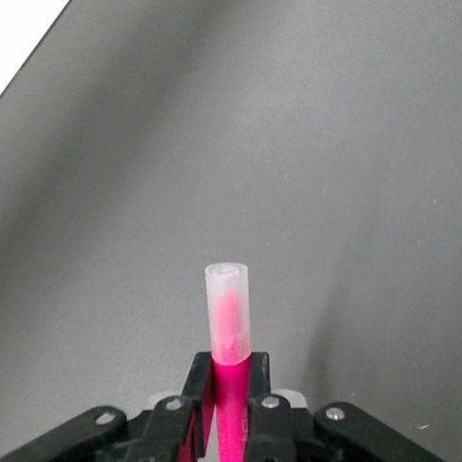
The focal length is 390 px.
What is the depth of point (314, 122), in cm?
44.1
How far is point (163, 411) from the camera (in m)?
0.116
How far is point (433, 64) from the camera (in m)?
0.467
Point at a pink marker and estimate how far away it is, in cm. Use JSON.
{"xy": [226, 279], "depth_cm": 13.2}
